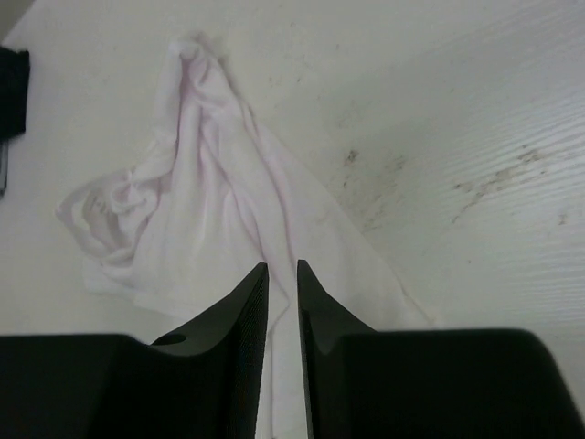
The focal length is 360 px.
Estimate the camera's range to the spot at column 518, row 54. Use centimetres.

19 cm

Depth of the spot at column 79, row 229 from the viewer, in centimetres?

38 cm

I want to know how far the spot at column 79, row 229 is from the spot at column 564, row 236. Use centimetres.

42 cm

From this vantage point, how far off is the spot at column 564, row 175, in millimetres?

170 mm

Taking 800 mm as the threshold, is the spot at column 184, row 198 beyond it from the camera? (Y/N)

N

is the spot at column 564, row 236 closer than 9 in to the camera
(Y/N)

Y

